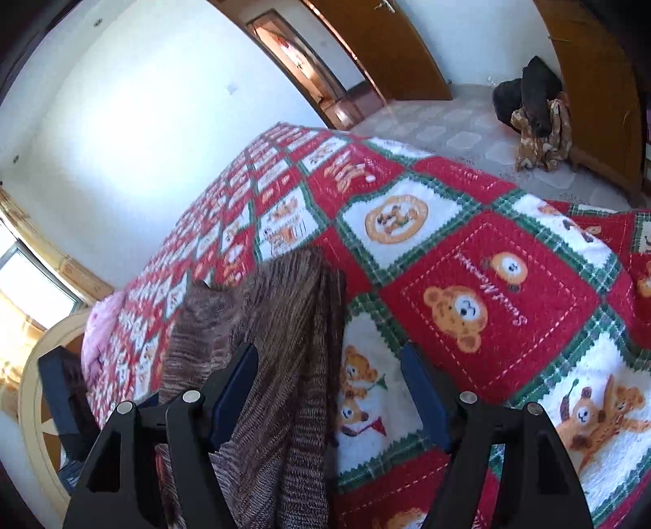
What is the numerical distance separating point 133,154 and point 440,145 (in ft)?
7.901

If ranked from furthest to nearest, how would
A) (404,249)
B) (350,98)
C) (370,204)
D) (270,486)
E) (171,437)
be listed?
(350,98) > (370,204) > (404,249) > (270,486) > (171,437)

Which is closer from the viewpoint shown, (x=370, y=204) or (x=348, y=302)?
(x=348, y=302)

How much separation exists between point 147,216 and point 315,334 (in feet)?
8.110

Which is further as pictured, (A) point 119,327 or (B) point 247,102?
(B) point 247,102

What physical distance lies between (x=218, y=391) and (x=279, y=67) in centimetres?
238.0

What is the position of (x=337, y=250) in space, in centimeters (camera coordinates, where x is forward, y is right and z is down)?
(19.2, 0.7, -2.3)

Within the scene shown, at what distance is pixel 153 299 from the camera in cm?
54.3

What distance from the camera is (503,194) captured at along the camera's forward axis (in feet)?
0.428

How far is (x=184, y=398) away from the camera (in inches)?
2.66

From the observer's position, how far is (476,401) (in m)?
0.066

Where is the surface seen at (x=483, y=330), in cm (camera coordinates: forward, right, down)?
(10.0, 7.3, 2.3)

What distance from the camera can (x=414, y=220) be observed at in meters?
0.164

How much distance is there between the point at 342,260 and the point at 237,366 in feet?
0.365

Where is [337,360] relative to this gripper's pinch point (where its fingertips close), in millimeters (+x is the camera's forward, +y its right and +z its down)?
(5, 4, 8)

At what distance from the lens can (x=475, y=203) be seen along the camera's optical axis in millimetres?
140

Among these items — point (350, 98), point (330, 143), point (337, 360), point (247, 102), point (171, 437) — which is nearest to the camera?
point (171, 437)

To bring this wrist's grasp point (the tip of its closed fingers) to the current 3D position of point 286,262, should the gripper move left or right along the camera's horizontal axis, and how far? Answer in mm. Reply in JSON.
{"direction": "left", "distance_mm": 31}

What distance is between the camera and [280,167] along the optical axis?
440 mm

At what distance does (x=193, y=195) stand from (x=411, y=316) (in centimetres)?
231.8

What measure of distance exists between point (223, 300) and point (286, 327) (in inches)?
4.24

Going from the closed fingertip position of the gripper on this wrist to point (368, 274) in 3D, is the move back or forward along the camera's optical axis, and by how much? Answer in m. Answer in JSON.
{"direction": "forward", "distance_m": 0.030}

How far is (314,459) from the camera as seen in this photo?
0.318 ft

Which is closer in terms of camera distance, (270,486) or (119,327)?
(270,486)

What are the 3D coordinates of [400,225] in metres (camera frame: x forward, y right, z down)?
(0.168, 0.051, -0.039)

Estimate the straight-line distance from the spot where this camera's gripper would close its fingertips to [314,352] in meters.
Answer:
0.009

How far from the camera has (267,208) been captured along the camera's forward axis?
35.1cm
